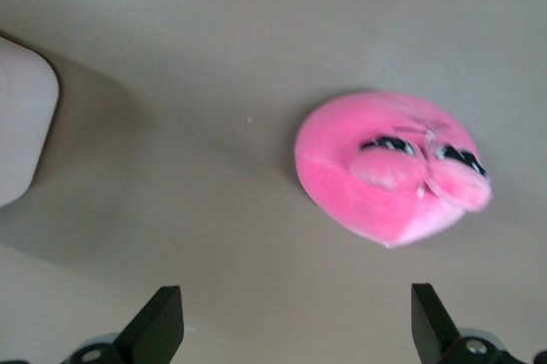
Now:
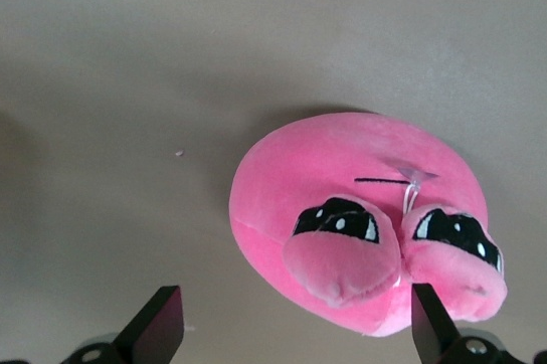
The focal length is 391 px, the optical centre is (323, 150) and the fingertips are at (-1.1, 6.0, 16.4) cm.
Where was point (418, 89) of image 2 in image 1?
[433, 81]
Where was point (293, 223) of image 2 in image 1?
[353, 150]
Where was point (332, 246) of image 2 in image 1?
[387, 154]
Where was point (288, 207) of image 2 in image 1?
[346, 144]
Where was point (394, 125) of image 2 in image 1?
[417, 100]
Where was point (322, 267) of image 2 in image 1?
[382, 164]
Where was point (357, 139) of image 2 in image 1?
[393, 105]
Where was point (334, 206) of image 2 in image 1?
[383, 137]
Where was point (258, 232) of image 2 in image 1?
[323, 163]
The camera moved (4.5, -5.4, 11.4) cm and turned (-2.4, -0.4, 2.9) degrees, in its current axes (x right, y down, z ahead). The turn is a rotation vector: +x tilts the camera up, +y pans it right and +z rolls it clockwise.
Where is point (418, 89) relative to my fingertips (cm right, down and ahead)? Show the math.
Same point in image 1: (433, 81)
Lens distortion: small
With the camera's turn undone = (433, 81) rotated by (2.4, 0.4, -2.9) degrees = (433, 58)
Disparity in y = 58 − 89 = -31 px
Pixels from centre = 58 − 150 = -92 px
Depth = (focal length × move down − pixels from centre × move ahead) / disparity = (391 × (-5.4) − (-92) × 11.4) / (-31) = (-2111.4 − (-1048.8)) / (-31) = -1062.6 / (-31) = 34.3 cm
Right of the camera = (x − centre x) × depth / focal length = (418 − 323) × 34.3 / 391 = 8.3 cm
Down from the camera = (y − centre y) × depth / focal length = (89 − 150) × 34.3 / 391 = -5.4 cm
From the fingertips = (right, down, depth) − fingertips = (8.3, -5.4, 34.3) − (-1.1, 6.0, 16.4) = (9.4, -11.4, 17.9) cm
Between the fingers? no
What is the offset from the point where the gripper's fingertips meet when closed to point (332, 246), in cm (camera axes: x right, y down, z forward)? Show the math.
Same point in image 1: (387, 154)
Lens distortion: small
With the camera's turn undone = (387, 154) rotated by (2.4, 0.4, -2.9) degrees = (390, 134)
Disparity in y = 134 − 246 = -112 px
Pixels from centre = 134 − 150 = -16 px
Depth = (focal length × move down − pixels from centre × move ahead) / disparity = (391 × (-5.4) − (-16) × 11.4) / (-112) = (-2111.4 − (-182.4)) / (-112) = -1929 / (-112) = 17.2 cm
Right of the camera = (x − centre x) × depth / focal length = (332 − 323) × 17.2 / 391 = 0.4 cm
Down from the camera = (y − centre y) × depth / focal length = (246 − 150) × 17.2 / 391 = 4.2 cm
From the fingertips = (right, down, depth) − fingertips = (0.4, 4.2, 17.2) − (-1.1, 6.0, 16.4) = (1.5, -1.8, 0.8) cm
Between the fingers? maybe
